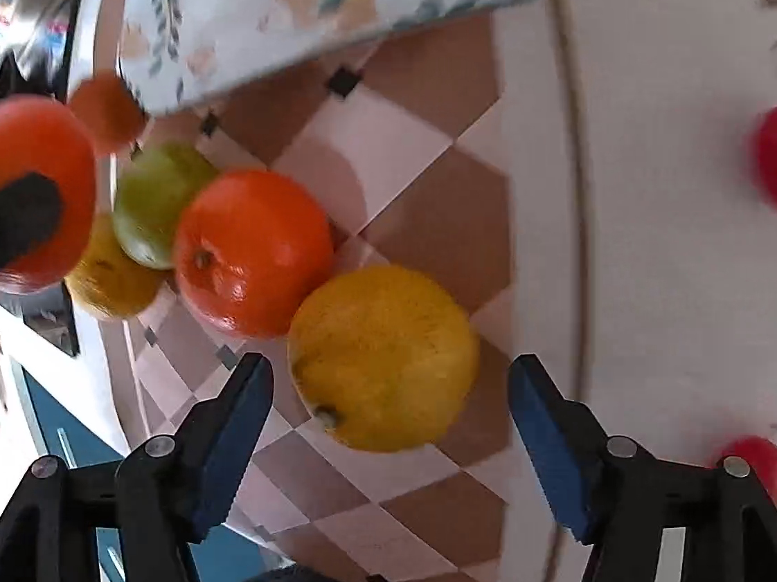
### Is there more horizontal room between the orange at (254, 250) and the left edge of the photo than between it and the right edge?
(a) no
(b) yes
a

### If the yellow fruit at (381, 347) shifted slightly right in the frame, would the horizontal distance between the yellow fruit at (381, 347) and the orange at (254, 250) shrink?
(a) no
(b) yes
a

